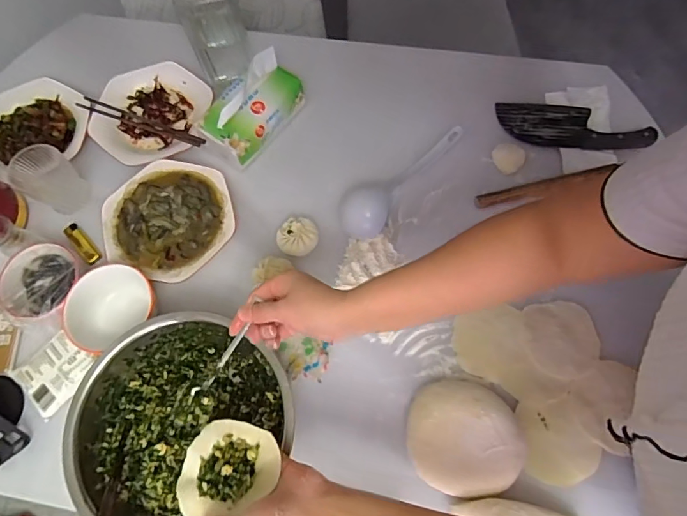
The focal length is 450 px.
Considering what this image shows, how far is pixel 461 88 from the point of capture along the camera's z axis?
815mm

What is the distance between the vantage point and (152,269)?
27.13 inches

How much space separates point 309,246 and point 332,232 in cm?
4.6

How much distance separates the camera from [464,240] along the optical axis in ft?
1.416

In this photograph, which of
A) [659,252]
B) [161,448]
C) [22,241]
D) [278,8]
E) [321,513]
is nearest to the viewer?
[659,252]

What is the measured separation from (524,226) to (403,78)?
1.707ft

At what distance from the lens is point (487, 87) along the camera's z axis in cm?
81.8

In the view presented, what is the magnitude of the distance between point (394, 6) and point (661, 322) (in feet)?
4.604

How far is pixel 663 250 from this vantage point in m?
0.334

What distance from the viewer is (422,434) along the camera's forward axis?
57.5cm

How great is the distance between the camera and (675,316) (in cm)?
33.1

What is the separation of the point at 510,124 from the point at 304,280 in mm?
537

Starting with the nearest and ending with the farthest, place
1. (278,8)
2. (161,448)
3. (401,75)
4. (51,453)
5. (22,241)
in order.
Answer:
1. (161,448)
2. (51,453)
3. (22,241)
4. (401,75)
5. (278,8)

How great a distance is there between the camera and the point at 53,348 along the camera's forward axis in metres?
0.658

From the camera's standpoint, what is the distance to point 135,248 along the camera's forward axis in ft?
2.323

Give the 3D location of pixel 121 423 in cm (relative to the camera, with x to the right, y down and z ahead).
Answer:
(-28.8, 21.5, 58.7)

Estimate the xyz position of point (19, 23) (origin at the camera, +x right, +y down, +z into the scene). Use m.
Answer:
(-0.935, -0.677, 1.306)

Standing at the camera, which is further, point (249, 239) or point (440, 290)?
point (249, 239)

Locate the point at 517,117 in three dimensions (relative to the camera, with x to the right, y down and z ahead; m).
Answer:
(0.306, -0.248, 0.797)

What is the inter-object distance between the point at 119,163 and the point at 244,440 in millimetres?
535

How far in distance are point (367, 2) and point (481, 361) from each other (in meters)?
1.260

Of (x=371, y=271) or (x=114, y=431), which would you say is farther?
(x=371, y=271)

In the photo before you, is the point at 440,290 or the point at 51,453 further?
the point at 51,453
